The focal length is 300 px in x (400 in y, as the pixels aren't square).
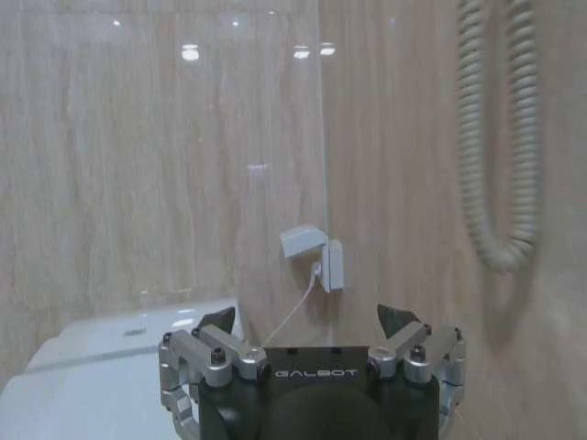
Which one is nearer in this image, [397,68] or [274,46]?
[397,68]

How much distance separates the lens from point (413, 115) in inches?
14.76

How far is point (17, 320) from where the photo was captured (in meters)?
0.729

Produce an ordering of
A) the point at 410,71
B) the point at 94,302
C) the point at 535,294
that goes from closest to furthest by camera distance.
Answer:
1. the point at 535,294
2. the point at 410,71
3. the point at 94,302

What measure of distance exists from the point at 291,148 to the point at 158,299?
473mm

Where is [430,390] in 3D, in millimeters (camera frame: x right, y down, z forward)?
(54, 49, 120)

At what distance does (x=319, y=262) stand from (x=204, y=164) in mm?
367

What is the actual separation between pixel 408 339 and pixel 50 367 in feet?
2.188

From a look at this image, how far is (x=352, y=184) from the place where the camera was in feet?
2.031

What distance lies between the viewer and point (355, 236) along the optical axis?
61.6 centimetres

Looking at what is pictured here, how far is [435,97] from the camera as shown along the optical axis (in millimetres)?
328

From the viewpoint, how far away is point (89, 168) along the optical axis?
757 millimetres

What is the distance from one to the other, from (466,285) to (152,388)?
480mm

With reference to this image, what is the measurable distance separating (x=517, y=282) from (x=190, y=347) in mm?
241

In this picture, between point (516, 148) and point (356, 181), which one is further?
point (356, 181)

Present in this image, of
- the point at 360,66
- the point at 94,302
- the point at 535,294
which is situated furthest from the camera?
the point at 94,302

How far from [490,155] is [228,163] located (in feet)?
2.238

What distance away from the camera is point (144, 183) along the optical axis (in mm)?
779

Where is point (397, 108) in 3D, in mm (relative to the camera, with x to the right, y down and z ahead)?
(140, -127, 414)

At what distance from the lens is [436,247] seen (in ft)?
1.116

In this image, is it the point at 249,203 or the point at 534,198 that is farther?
the point at 249,203

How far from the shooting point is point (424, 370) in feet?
0.386

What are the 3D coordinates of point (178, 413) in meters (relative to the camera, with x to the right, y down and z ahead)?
(-0.063, 0.073, 0.155)
